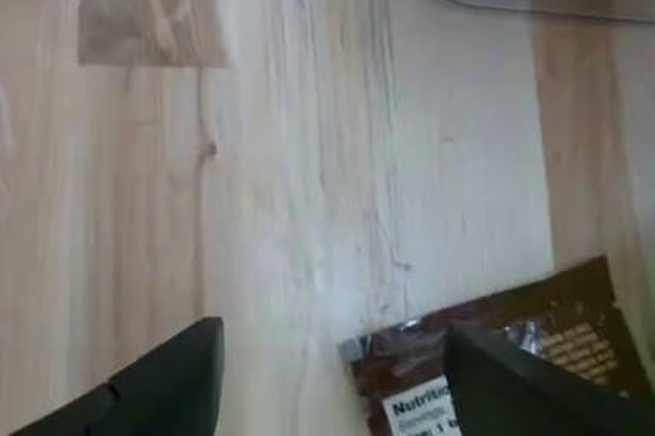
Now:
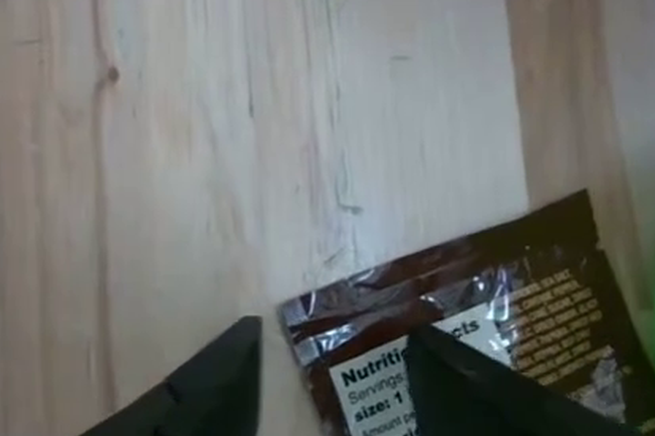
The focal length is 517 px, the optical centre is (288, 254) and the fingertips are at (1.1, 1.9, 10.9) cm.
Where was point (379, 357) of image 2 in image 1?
[424, 392]
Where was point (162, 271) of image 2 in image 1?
[247, 311]
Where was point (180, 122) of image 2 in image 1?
[264, 190]
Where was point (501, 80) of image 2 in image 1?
[533, 160]
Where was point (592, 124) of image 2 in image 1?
[610, 200]
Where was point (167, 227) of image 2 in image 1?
[251, 276]
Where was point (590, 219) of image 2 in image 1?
[608, 280]
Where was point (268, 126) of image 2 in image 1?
[336, 194]
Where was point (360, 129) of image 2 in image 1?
[412, 199]
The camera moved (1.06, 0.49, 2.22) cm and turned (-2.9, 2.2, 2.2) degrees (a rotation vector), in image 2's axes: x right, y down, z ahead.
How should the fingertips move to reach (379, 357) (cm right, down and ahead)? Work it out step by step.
Same point in image 1: (424, 392)
Lens distortion: small
Corrected for the turn = (424, 392) rotated by (2.9, -2.2, -2.2) degrees = (406, 358)
Parallax in x = 406 - 379 = 27 px
Pixels from centre = 406 - 288 = 118 px
Depth = (focal length · move right - pixels from centre · move ahead) / parallax = (517 · 1.06 - 118 · 2.22) / 27 = (548.02 - 261.96) / 27 = 286.06 / 27 = 10.6 cm
Right of the camera = (x - centre x) · depth / focal length = (379 - 288) · 10.6 / 517 = 1.9 cm
Down from the camera = (y - centre y) · depth / focal length = (357 - 254) · 10.6 / 517 = 2.1 cm
Offset = (right, down, depth) - fingertips = (1.9, 2.1, 10.6) - (1.1, 1.9, 10.9) = (0.8, 0.2, -0.3) cm
Would closing now pinch that exact spot? yes
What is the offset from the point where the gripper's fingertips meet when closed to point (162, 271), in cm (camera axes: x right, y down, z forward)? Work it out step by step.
Same point in image 1: (247, 311)
Lens distortion: small
Corrected for the turn = (247, 311) rotated by (2.9, -2.2, -2.2) degrees = (229, 287)
Parallax in x = 229 - 162 = 67 px
Pixels from centre = 229 - 288 = -59 px
Depth = (focal length · move right - pixels from centre · move ahead) / parallax = (517 · 1.06 - (-59) · 2.22) / 67 = (548.02 - (-130.98)) / 67 = 679 / 67 = 10.1 cm
Right of the camera = (x - centre x) · depth / focal length = (162 - 288) · 10.1 / 517 = -2.5 cm
Down from the camera = (y - centre y) · depth / focal length = (271 - 254) · 10.1 / 517 = 0.3 cm
Offset = (right, down, depth) - fingertips = (-2.5, 0.3, 10.1) - (1.1, 1.9, 10.9) = (-3.6, -1.6, -0.8) cm
Would closing now pinch that exact spot? maybe
